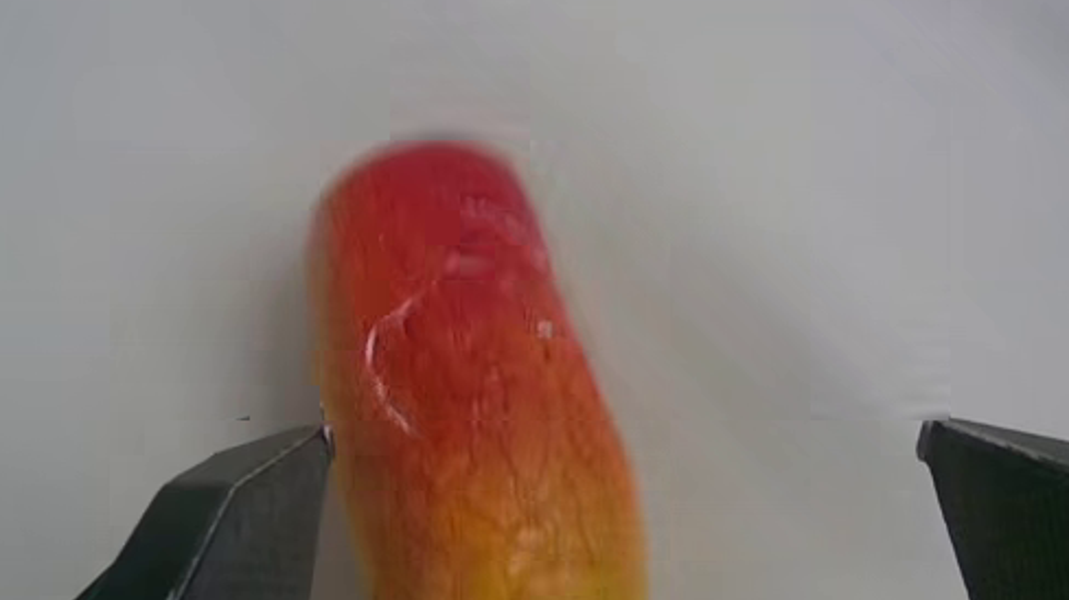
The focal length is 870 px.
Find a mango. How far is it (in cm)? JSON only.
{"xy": [478, 517], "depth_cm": 13.0}
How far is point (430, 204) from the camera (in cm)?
15.8
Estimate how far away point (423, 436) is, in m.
0.135
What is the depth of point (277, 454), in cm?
8.5
